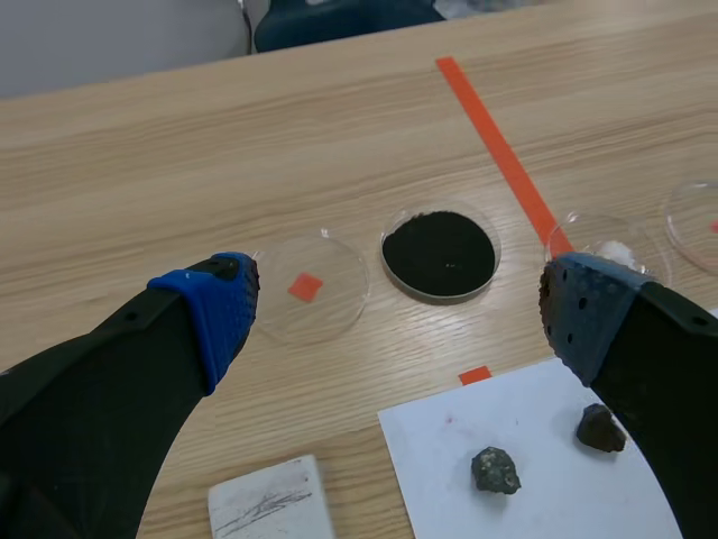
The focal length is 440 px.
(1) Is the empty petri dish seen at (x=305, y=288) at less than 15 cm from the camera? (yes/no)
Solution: no
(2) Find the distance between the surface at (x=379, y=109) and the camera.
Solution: 41.6 cm
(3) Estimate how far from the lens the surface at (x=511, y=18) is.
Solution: 49.3 cm
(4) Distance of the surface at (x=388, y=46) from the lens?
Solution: 46.8 cm
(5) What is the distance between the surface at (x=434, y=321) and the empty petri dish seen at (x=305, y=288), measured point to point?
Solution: 9.4 cm
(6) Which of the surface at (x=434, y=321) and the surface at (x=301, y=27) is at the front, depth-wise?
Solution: the surface at (x=434, y=321)
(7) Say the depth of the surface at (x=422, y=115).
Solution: 41.2 cm
